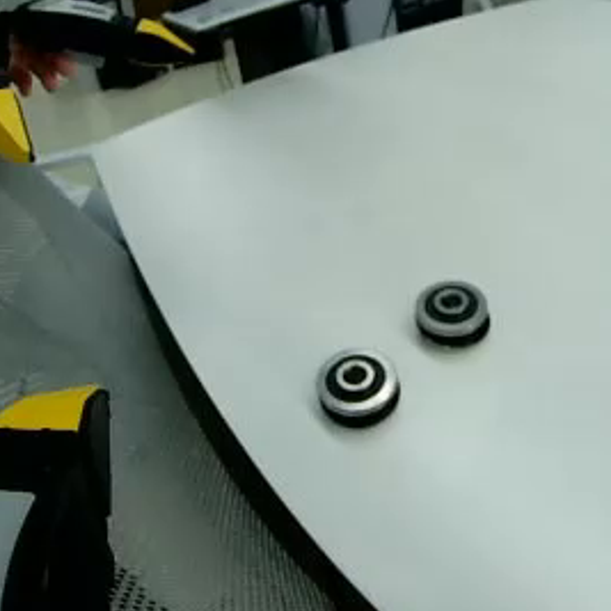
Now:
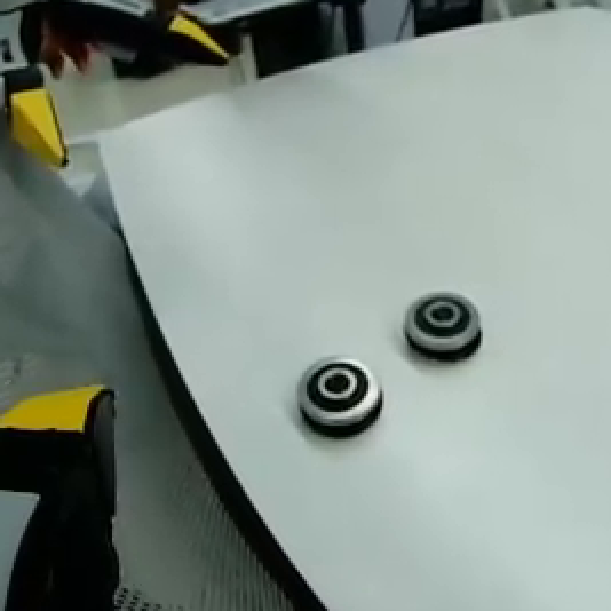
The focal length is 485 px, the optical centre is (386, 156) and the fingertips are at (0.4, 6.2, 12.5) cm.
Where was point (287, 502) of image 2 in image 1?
[315, 495]
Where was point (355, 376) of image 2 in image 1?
[372, 367]
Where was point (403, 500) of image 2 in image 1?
[427, 486]
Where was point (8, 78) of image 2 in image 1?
out of view
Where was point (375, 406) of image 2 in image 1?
[392, 396]
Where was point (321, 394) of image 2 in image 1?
[340, 386]
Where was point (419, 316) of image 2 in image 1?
[429, 305]
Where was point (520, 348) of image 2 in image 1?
[527, 334]
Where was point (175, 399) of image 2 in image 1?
[190, 398]
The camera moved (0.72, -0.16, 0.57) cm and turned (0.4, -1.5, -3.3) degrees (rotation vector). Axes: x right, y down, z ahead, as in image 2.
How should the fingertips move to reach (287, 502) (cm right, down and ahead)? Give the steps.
In image 1: (315, 495)
Lens distortion: too large to triangulate
Depth: about 17.7 cm
Right of the camera: about -4.5 cm
Down from the camera: about 15.8 cm
From the fingertips = (right, down, depth) - fingertips = (-4.5, 15.8, 17.7) - (0.4, 6.2, 12.5) = (-4.9, 9.6, 5.2) cm
Between the fingers? no
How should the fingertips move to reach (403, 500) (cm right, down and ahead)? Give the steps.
In image 1: (427, 486)
Lens distortion: large, but it mostly cancels out here
Corrected for the turn = (427, 486) rotated by (-0.4, 1.5, 3.3) degrees = (421, 494)
Parallax in x = 421 - 403 = 18 px
Pixels from centre = 421 - 386 = 35 px
Depth = (focal length * move right - pixels from centre * move ahead) / parallax = (485 * 0.72 - 35 * 0.57) / 18 = (349.2 - 19.95) / 18 = 329.25 / 18 = 18.3 cm
Right of the camera: about 0.8 cm
Down from the camera: about 15.9 cm
From the fingertips = (right, down, depth) - fingertips = (0.8, 15.9, 18.3) - (0.4, 6.2, 12.5) = (0.4, 9.7, 5.8) cm
Between the fingers? no
